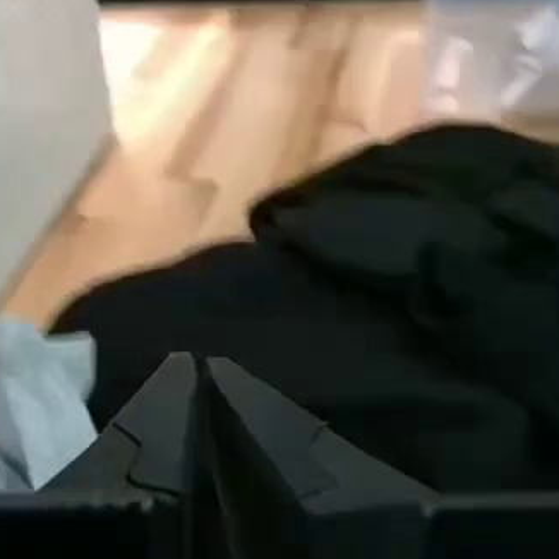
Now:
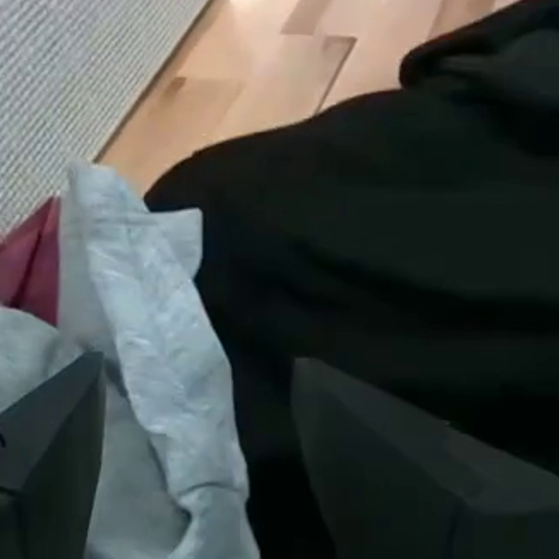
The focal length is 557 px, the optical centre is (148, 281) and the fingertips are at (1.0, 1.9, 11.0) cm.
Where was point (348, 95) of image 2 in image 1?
[211, 235]
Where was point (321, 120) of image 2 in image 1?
[184, 259]
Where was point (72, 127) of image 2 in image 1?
out of view
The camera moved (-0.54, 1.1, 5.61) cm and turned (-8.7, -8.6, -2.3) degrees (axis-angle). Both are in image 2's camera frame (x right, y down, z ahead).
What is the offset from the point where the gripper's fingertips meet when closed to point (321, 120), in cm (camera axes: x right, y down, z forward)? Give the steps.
Same point in image 1: (184, 259)
Lens distortion: small
With the camera's turn undone = (184, 259) rotated by (8.7, 8.6, 2.3) degrees = (274, 175)
Disparity in y = 175 - 120 = 55 px
Pixels from centre = 175 - 281 = -106 px
Depth = (focal length * move down - pixels from centre * move ahead) / disparity = (557 * 1.1 - (-106) * 5.61) / 55 = (612.7 - (-594.66)) / 55 = 1207.36 / 55 = 22.0 cm
Right of the camera = (x - centre x) * depth / focal length = (321 - 148) * 22.0 / 557 = 6.8 cm
Down from the camera = (y - centre y) * depth / focal length = (120 - 281) * 22.0 / 557 = -6.4 cm
From the fingertips = (right, down, depth) - fingertips = (6.8, -6.4, 22.0) - (1.0, 1.9, 11.0) = (5.8, -8.3, 11.0) cm
Would the fingertips close on that exact spot? no
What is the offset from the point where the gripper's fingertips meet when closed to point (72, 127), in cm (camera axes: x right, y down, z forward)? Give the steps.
Same point in image 1: out of view, so can't triangulate
Depth by eye ~ 25.5 cm
Right of the camera = (x - centre x) * depth / focal length = (72 - 148) * 25.5 / 557 = -3.5 cm
Down from the camera = (y - centre y) * depth / focal length = (127 - 281) * 25.5 / 557 = -7.1 cm
From the fingertips = (right, down, depth) - fingertips = (-3.5, -7.1, 25.5) - (1.0, 1.9, 11.0) = (-4.5, -9.0, 14.5) cm
Would the fingertips close on that exact spot? no
